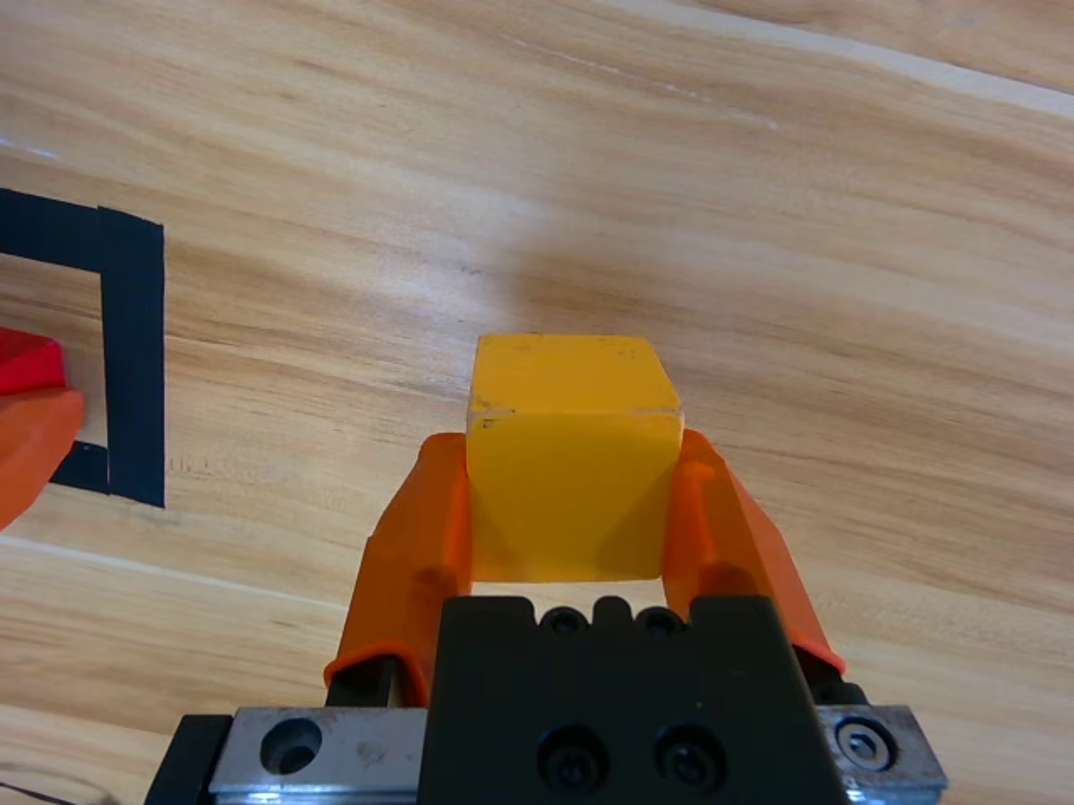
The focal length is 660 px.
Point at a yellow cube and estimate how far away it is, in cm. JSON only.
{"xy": [576, 415], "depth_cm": 11.9}
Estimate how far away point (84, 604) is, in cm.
25.7
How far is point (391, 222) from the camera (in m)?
0.193
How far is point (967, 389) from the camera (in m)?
0.206
